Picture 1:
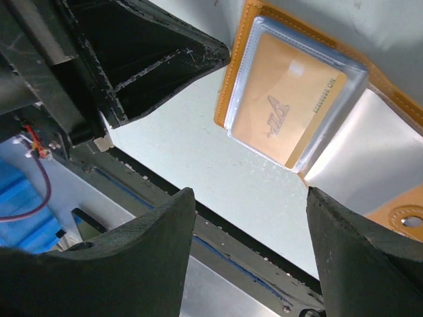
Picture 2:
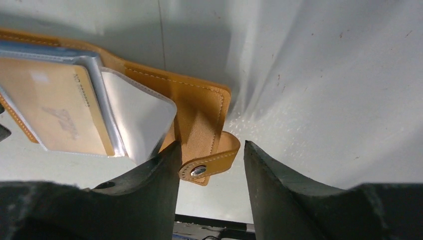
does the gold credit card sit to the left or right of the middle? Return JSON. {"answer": "left"}
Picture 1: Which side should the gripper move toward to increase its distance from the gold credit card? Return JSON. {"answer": "left"}
